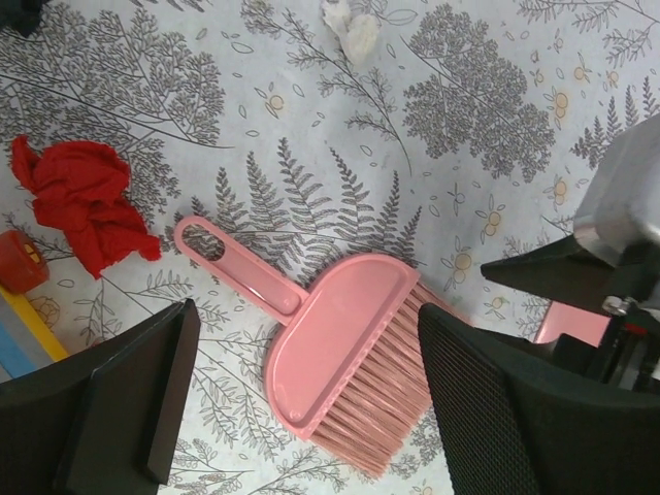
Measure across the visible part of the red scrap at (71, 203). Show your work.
Actual size ≈ 4.4 cm
Edges: (36, 218), (128, 181)
Apparent size = √((128 - 36)² + (218 - 181)²) = 99 px
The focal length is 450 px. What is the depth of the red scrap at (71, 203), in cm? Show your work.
Depth = focal length × actual size / apparent size = 450 × 4.4 / 99 = 20.0 cm
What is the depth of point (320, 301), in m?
0.256
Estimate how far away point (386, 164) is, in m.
0.265
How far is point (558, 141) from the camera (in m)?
0.307
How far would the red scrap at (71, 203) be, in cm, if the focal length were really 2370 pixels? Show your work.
Depth = focal length × actual size / apparent size = 2370 × 4.4 / 99 = 105.3 cm
